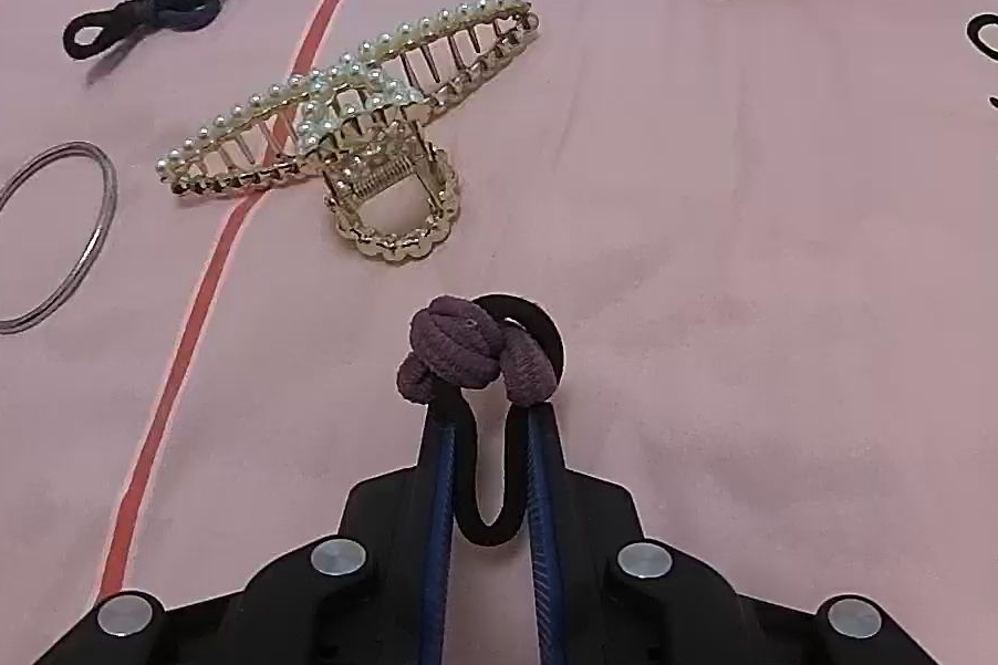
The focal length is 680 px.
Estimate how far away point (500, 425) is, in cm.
13.8
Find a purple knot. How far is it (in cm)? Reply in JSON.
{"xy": [460, 343], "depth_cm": 12.7}
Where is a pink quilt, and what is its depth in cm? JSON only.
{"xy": [953, 278], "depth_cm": 13.4}
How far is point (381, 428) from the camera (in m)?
0.142
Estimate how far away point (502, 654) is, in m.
0.115
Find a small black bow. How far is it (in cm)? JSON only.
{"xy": [190, 3], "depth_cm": 22.5}
